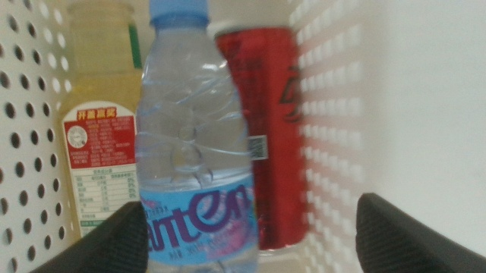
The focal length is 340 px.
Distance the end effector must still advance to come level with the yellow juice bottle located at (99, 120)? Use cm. Roughly 11.8 centimeters.
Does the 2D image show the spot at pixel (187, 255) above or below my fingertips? Below.
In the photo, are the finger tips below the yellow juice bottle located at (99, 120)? Yep.
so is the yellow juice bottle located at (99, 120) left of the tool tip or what Yep.
